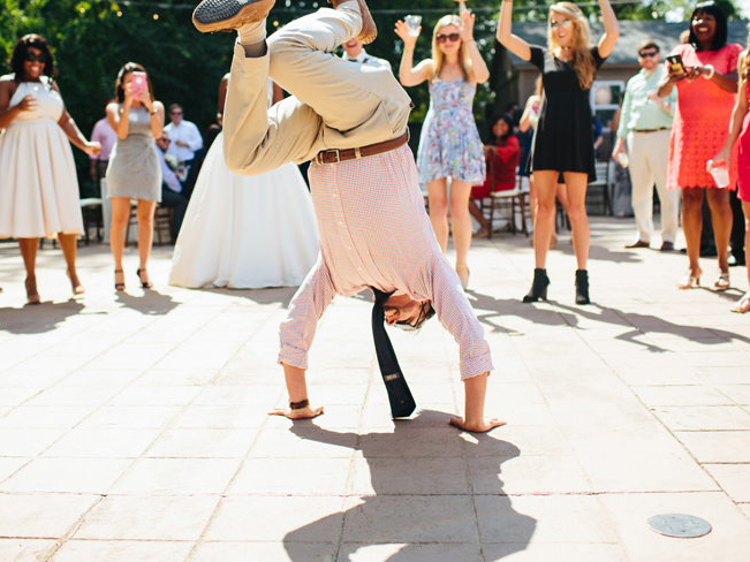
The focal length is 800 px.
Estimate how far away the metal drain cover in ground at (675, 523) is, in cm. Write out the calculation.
Opposite edges: (649, 525), (711, 525)
Physical size ≈ 17.3 cm
Apparent size = 711 - 649 = 62 px
Distance = focal length * physical size / apparent size = 800 * 17.3 / 62 = 223.2 cm
